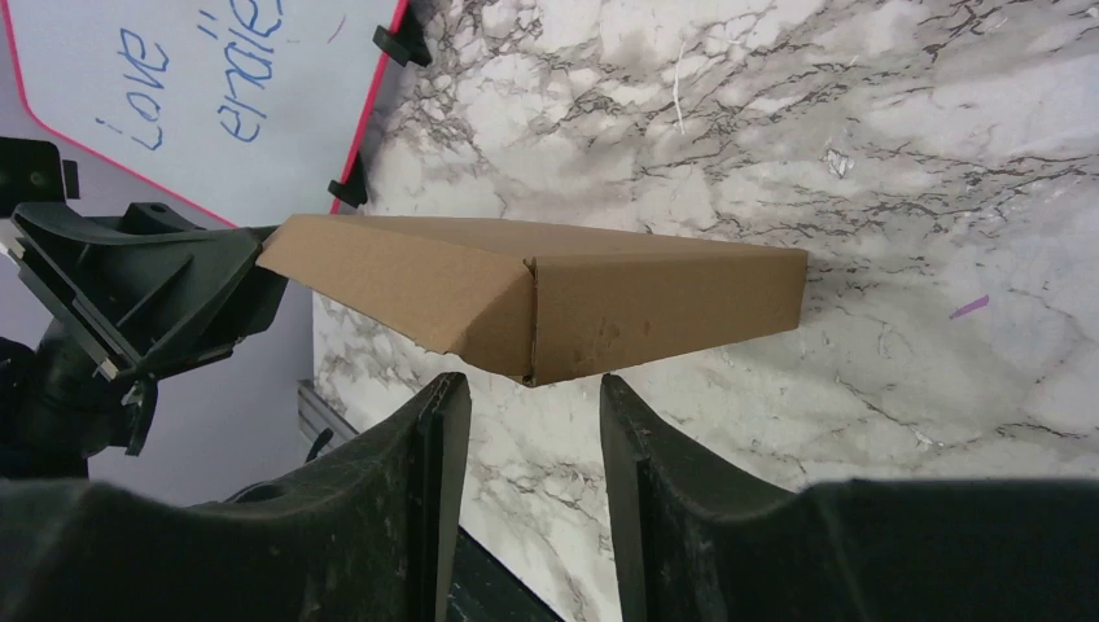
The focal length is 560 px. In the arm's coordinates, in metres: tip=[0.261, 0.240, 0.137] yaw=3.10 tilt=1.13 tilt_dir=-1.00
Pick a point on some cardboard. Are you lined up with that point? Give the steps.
Cardboard: pixel (559, 303)
Spot straight below the gripper: (778, 351)
Error right in the image ~ 0.015 m, ignoring height (the point only appears left of the landing spot because of the viewpoint)
Error up in the image ~ 0.023 m
Image right, in the arm's axes = (cos(yaw), sin(yaw)) = (cos(3.10), sin(3.10)) = (-0.999, 0.042)
Image up, in the arm's axes = (-sin(yaw), cos(yaw)) = (-0.042, -0.999)
Move = error right * image right + error up * image up = 0.015 * (-0.999, 0.042) + 0.023 * (-0.042, -0.999) = (-0.016, -0.022) m
Goal = tip + move = (0.261, 0.240) + (-0.016, -0.022) = (0.245, 0.218) m
Length of the move = sqrt((-0.016)**2 + (-0.022)**2) = 0.027 m
Lined up (within 0.02 m)? 0.027 >= 0.02, so no
